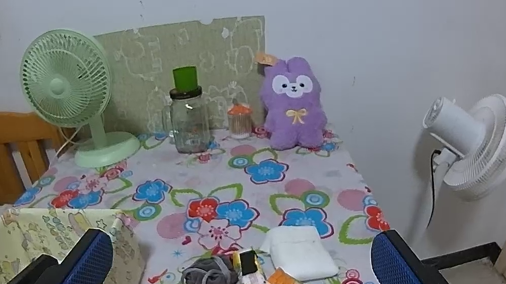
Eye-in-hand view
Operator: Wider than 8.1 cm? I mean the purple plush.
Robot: yes
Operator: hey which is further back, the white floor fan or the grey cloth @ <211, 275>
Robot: the white floor fan
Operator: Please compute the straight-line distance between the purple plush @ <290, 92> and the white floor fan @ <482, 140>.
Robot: 49.0 cm
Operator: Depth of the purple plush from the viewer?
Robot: 66.8 cm
